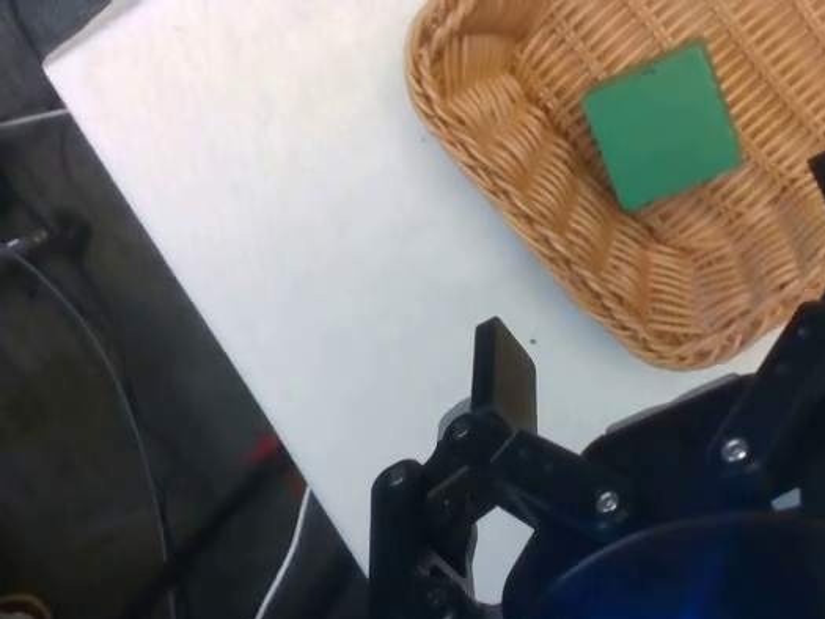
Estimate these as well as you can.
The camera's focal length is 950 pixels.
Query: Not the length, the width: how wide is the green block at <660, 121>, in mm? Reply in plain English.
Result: The real width of the green block at <660, 121> is roughly 51 millimetres.
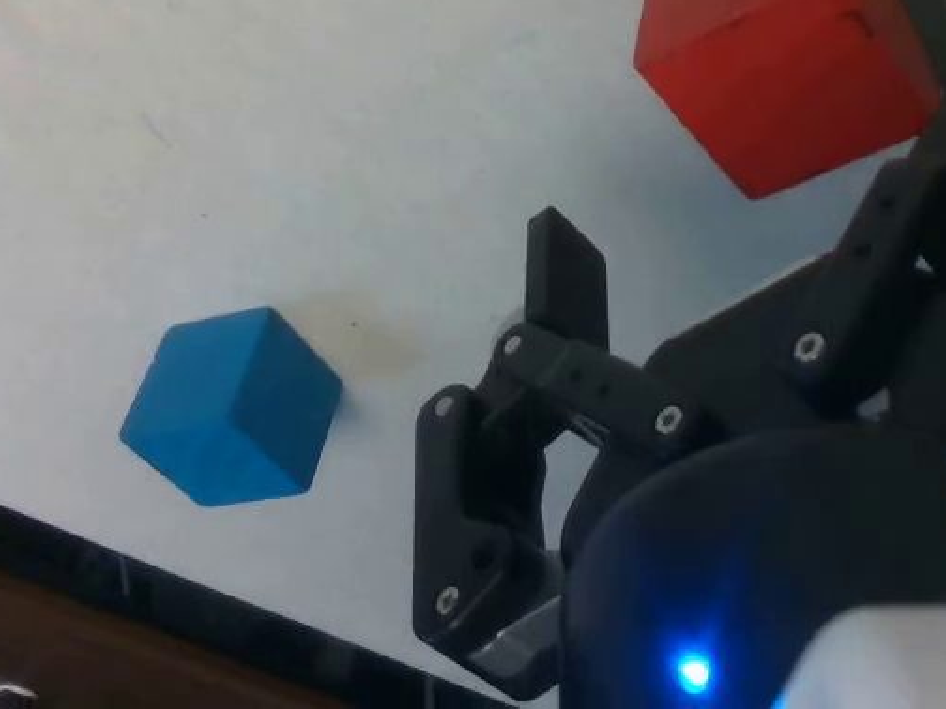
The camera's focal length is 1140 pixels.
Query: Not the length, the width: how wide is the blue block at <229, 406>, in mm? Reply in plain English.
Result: The real width of the blue block at <229, 406> is roughly 68 millimetres.
